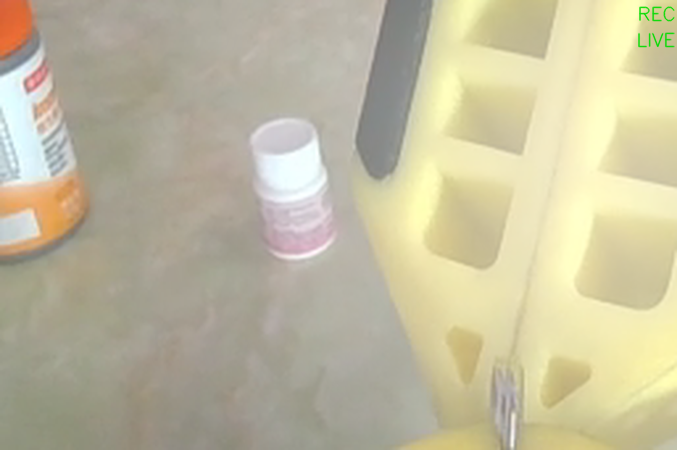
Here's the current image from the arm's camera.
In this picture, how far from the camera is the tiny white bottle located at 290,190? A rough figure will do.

40 centimeters

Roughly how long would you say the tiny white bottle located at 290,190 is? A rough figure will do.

6 centimeters

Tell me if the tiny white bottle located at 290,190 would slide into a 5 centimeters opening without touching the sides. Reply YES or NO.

YES

